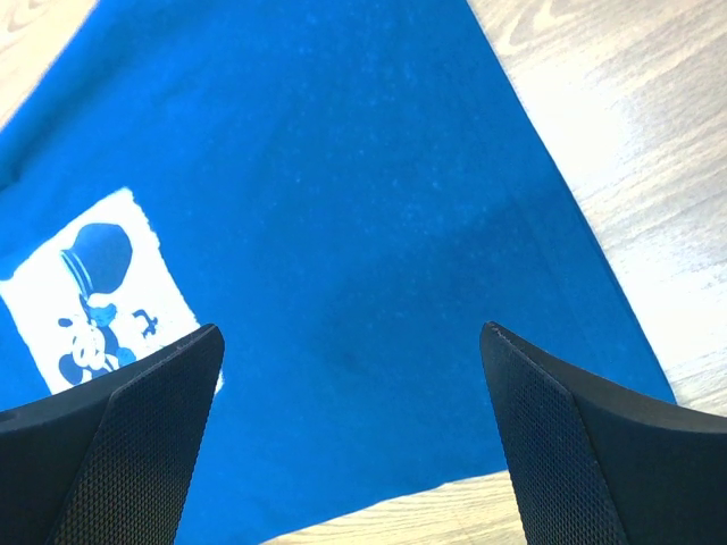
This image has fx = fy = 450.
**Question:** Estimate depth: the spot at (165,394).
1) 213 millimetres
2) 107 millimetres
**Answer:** 2

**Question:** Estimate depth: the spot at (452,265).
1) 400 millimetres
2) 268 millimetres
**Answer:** 2

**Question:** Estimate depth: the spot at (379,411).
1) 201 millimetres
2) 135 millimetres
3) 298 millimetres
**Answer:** 3

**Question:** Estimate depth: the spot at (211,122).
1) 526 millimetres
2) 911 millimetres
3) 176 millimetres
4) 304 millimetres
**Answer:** 4

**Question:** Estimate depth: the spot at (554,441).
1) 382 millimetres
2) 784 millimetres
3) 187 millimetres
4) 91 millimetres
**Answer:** 4

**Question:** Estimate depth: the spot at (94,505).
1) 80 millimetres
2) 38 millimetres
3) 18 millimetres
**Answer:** 1

